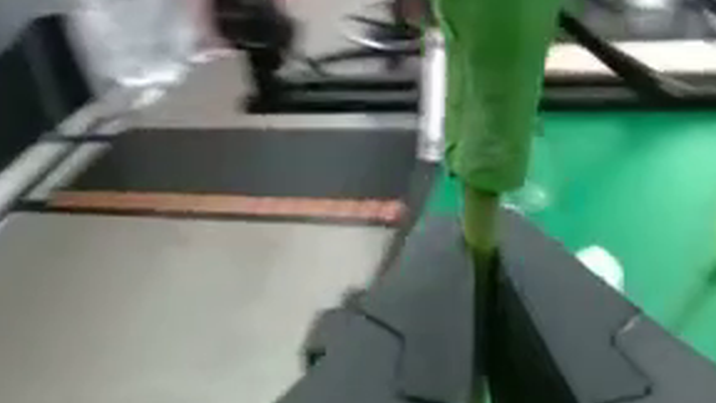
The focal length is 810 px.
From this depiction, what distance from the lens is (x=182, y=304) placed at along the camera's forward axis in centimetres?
229.1

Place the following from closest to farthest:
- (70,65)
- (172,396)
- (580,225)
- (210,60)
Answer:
1. (580,225)
2. (172,396)
3. (70,65)
4. (210,60)

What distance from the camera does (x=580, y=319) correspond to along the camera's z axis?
0.074 meters

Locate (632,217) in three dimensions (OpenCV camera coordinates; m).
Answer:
(0.253, 0.014, 0.735)

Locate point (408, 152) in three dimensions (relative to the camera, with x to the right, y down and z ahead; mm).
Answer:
(179, -172, 2778)

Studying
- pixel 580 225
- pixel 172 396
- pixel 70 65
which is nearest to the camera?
pixel 580 225

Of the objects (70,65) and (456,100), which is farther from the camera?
(70,65)

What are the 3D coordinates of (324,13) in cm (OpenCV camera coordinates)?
(-15.4, -88.0, 371.5)

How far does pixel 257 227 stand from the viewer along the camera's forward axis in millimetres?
2547

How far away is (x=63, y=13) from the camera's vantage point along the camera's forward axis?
3.184 metres

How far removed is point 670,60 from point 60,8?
2761 millimetres

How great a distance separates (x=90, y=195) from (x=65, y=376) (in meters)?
0.927

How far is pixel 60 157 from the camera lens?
319.7cm

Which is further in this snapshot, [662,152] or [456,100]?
[662,152]

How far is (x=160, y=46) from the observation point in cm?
364.3

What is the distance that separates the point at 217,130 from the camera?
317.2 centimetres

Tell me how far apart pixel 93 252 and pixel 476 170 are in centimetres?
264.9

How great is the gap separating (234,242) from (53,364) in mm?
600

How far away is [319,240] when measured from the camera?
95.91 inches

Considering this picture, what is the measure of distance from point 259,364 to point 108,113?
70.94 inches

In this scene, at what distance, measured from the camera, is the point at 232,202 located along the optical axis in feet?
8.864

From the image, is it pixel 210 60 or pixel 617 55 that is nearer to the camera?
pixel 617 55

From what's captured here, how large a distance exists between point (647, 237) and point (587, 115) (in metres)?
0.235
